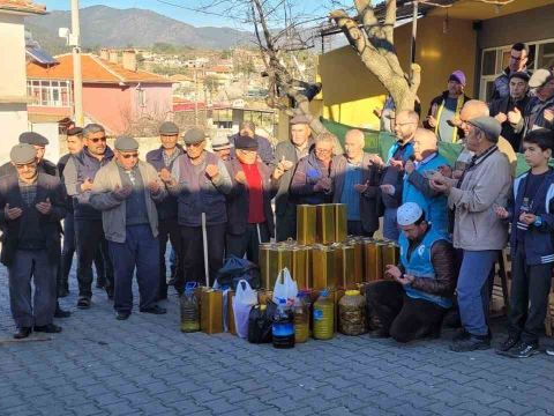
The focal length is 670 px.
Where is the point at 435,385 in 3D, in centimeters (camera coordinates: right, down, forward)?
(110, 122, 454)

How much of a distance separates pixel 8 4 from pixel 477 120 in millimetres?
25855

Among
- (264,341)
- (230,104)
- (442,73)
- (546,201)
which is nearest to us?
(546,201)

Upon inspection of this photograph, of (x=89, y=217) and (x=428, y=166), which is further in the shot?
(x=89, y=217)

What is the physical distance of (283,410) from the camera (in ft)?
14.0

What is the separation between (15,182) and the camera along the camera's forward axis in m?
5.93

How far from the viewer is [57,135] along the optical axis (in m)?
30.7

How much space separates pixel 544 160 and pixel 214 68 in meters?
68.8

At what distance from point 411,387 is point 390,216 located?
2.18m

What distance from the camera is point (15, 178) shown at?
5948 millimetres

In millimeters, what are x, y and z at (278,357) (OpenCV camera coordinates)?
(16, 1182, 5289)

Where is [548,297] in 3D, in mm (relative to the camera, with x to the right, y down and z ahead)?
(2061, 679, 4935)

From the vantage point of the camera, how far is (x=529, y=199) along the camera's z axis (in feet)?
15.7

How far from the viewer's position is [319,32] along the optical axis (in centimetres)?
1497

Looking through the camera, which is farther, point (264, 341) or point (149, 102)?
point (149, 102)

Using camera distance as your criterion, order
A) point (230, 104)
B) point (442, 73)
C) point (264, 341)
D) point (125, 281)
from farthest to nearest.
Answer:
point (230, 104), point (442, 73), point (125, 281), point (264, 341)

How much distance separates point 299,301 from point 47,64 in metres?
49.3

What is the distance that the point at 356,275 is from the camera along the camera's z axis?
6132 millimetres

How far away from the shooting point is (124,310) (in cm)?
663

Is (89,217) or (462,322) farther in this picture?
(89,217)

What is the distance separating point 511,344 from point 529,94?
301 centimetres

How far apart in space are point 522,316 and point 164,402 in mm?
2744

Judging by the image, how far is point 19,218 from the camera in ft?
19.5
